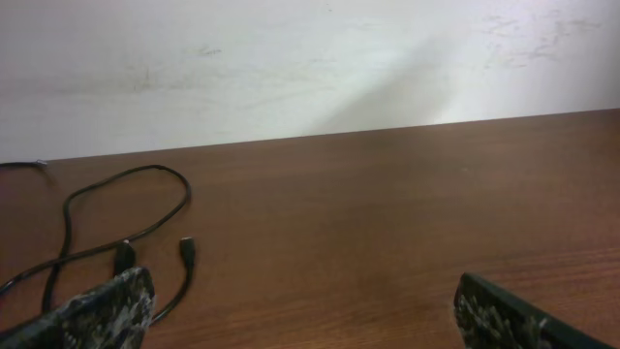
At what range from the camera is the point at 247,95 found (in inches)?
22.65

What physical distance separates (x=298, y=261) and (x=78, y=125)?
481 millimetres

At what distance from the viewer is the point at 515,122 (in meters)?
0.680

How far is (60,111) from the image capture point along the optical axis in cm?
53.0

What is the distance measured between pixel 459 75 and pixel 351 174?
1.106 ft

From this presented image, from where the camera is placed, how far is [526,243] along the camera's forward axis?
13.91 inches

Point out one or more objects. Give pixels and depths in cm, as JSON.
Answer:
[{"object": "white wall", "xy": [310, 68], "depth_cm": 57.2}]

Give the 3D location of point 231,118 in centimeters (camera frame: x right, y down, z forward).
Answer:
(-15.0, -10.6, 59.1)

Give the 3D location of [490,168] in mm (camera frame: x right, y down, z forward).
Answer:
(291, -12, 507)

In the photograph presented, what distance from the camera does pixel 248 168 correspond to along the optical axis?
52.6cm

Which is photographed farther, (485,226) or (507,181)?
(507,181)

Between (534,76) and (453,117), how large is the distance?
190mm

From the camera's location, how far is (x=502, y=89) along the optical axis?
2.187 ft

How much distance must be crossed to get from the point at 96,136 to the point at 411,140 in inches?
22.93

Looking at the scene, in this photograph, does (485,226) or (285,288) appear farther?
(485,226)

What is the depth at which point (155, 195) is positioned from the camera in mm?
460

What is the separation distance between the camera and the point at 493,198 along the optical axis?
433 millimetres

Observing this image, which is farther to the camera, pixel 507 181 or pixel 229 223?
pixel 507 181
